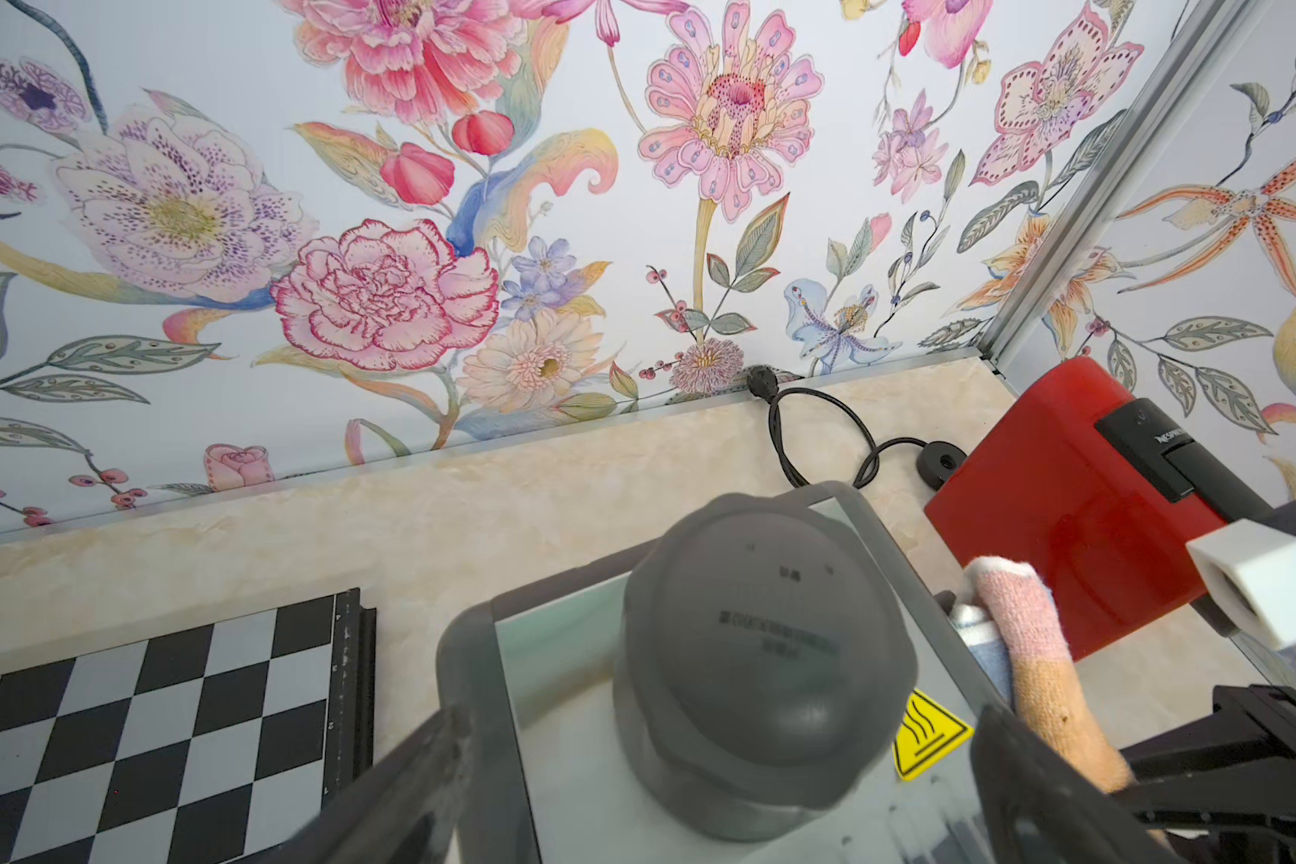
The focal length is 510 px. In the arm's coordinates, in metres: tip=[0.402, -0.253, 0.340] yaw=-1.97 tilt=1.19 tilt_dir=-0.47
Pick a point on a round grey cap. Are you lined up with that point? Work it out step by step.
Round grey cap: pixel (759, 674)
Where the gripper would land if lowered straight down: (712, 755)
Offset right in the picture ≈ 0.008 m
Offset up in the picture ≈ 0.013 m
Picture right, in the arm's axes = (cos(yaw), sin(yaw)) = (cos(-1.97), sin(-1.97)) = (-0.389, -0.921)
Picture up, in the arm's axes = (-sin(yaw), cos(yaw)) = (0.921, -0.389)
Move = offset right × picture right + offset up × picture up = 0.008 × (-0.389, -0.921) + 0.013 × (0.921, -0.389) = (0.009, -0.012) m
Target = tip + move = (0.402, -0.253) + (0.009, -0.012) = (0.411, -0.265) m
Distance to move = √(0.009² + (-0.012)²) = 0.015 m
Lined up (within 0.02 m)? 0.015 < 0.02, so yes
